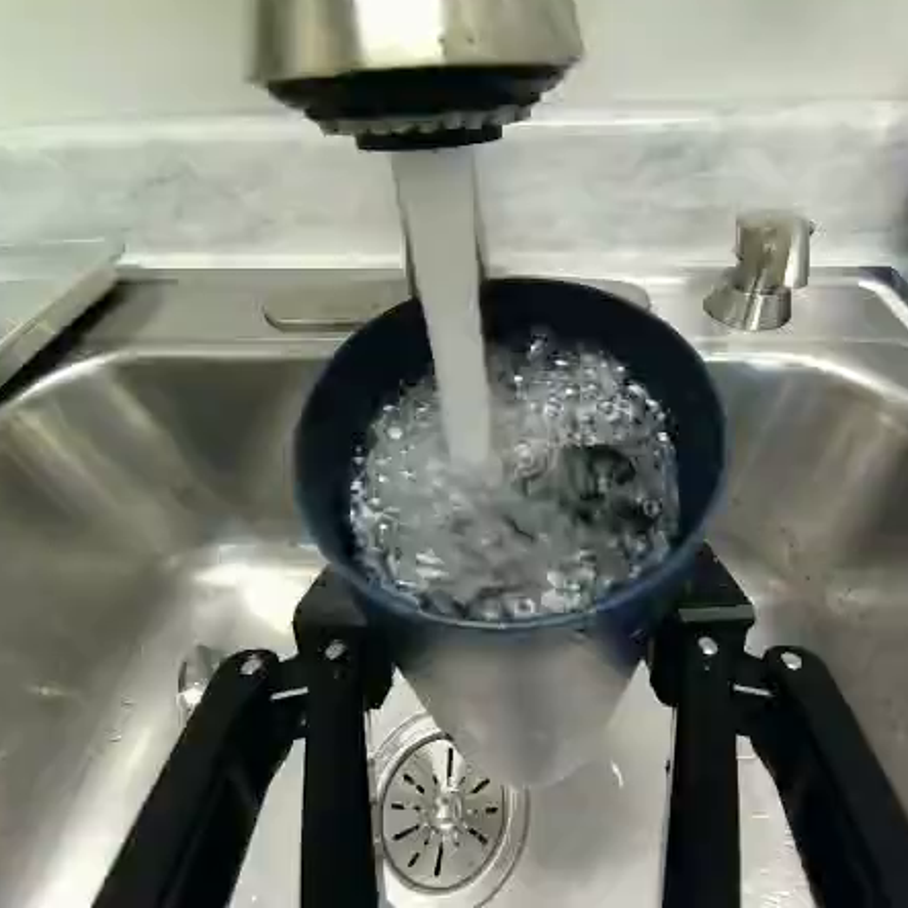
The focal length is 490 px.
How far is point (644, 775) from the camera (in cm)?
32.6
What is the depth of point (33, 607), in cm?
30.1
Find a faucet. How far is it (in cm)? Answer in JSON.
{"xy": [751, 302], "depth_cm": 30.4}
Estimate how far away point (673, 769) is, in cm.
9.7
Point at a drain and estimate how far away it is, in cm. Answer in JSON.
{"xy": [449, 827], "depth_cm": 31.8}
